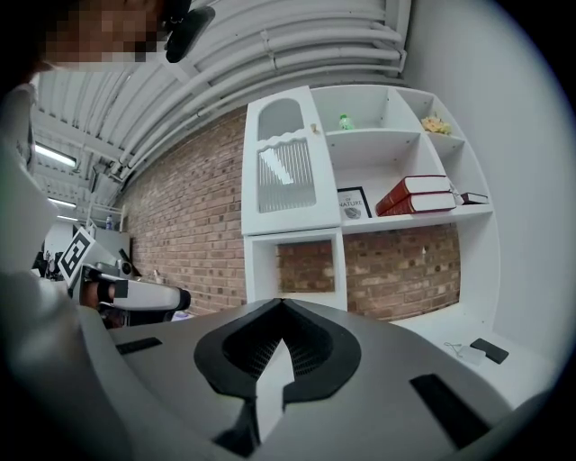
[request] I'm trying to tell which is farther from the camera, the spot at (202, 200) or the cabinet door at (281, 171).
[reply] the spot at (202, 200)
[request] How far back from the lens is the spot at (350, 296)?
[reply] 22.7 inches
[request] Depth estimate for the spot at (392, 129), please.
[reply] 13.3 inches
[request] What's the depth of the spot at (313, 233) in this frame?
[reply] 14.6 inches
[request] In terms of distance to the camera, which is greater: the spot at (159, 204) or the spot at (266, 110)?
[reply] the spot at (159, 204)
